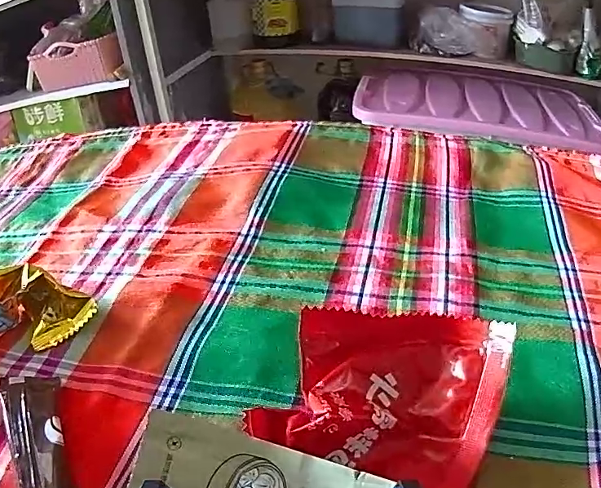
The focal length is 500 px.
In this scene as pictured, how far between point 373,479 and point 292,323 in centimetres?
8.9

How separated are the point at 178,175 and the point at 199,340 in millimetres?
150

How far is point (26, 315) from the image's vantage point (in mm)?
221

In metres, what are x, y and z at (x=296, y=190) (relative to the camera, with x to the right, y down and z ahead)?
(-0.002, -0.030, 0.285)

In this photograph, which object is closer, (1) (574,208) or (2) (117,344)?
(2) (117,344)

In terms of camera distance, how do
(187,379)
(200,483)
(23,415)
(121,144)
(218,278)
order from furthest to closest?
(121,144) > (218,278) > (187,379) > (23,415) > (200,483)

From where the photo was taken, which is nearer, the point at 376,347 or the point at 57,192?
the point at 376,347

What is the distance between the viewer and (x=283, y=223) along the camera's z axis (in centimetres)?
26.3

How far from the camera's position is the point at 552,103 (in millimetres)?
991

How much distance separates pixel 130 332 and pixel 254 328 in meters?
0.054

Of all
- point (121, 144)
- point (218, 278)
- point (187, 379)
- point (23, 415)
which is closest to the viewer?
point (23, 415)

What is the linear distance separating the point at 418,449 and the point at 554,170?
0.221m

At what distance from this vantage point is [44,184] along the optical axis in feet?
1.138

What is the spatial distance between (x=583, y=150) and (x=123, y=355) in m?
0.922

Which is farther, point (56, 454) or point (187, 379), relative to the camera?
point (187, 379)

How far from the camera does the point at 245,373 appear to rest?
18.2 cm

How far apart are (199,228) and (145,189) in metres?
0.066

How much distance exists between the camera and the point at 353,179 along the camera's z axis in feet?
0.975

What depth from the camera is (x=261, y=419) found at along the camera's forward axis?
5.55 inches

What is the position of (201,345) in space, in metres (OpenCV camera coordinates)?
(-0.040, 0.040, 0.195)

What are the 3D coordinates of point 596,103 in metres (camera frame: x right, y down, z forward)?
(0.717, -0.391, 1.060)

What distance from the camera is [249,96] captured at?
1276 mm

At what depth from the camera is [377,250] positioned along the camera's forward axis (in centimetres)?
24.0
